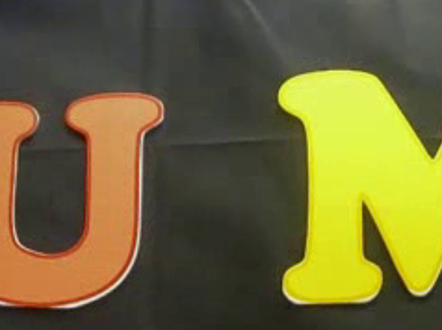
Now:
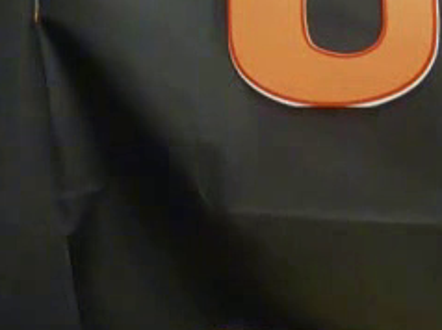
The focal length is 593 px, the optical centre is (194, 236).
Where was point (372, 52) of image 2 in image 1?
[74, 253]
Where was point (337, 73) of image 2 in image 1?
[40, 273]
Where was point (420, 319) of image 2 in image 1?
out of view
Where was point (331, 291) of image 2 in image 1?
out of view
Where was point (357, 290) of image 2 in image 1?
out of view
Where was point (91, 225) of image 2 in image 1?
out of view
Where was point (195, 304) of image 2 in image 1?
out of view
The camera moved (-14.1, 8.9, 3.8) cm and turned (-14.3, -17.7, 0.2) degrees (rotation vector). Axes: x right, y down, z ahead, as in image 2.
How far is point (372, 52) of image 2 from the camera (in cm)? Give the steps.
Match in image 1: (74, 253)
Lens distortion: too large to triangulate
Depth ≈ 65.3 cm
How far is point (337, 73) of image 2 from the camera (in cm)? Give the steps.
Match in image 1: (40, 273)
Lens distortion: too large to triangulate
Depth ≈ 67.4 cm
